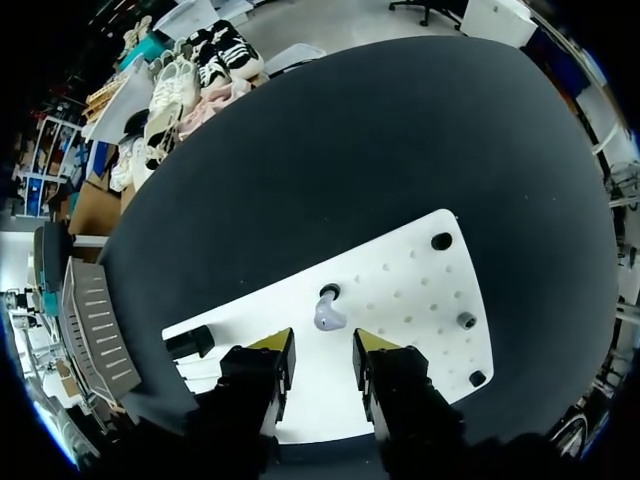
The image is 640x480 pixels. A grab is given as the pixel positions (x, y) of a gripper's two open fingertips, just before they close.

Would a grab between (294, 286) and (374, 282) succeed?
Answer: No

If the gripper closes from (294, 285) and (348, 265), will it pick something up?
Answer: No

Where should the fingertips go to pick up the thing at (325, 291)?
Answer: [[305, 311], [359, 292]]

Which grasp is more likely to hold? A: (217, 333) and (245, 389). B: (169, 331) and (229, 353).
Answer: B

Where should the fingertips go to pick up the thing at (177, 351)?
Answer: [[186, 317], [205, 361]]

